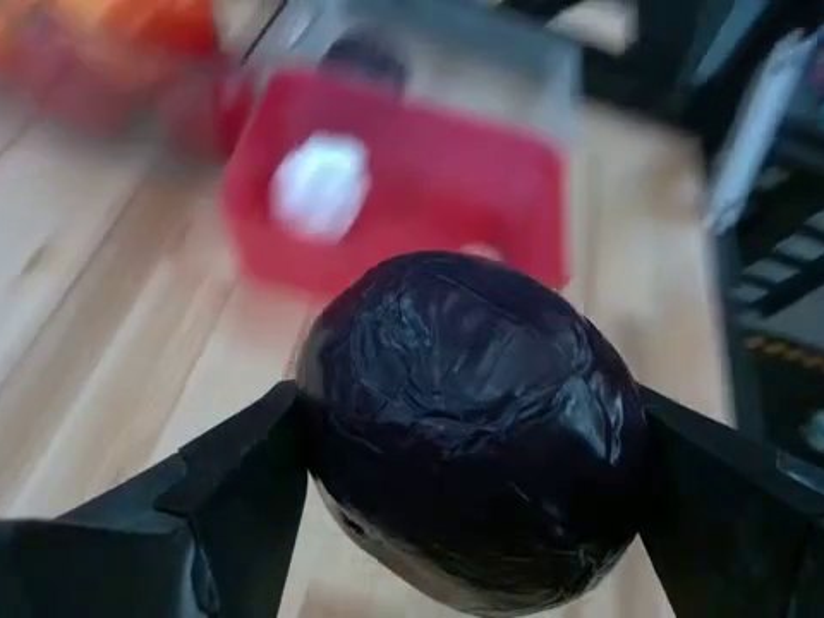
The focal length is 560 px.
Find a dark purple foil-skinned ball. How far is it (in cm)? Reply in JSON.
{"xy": [479, 436], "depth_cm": 7.7}
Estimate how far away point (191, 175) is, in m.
0.35
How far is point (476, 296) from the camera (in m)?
0.09
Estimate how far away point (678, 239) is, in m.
0.43
